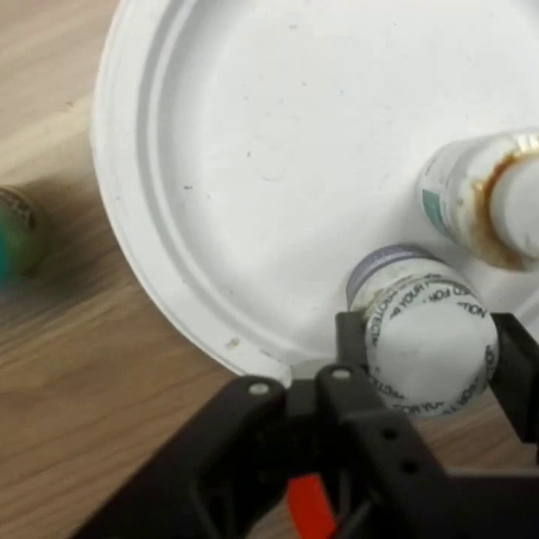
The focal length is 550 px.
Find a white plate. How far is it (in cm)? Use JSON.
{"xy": [280, 103], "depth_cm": 21.9}
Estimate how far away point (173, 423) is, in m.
0.250
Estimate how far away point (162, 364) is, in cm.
24.4
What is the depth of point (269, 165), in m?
0.225
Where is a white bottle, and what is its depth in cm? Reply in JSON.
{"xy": [513, 189], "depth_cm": 13.8}
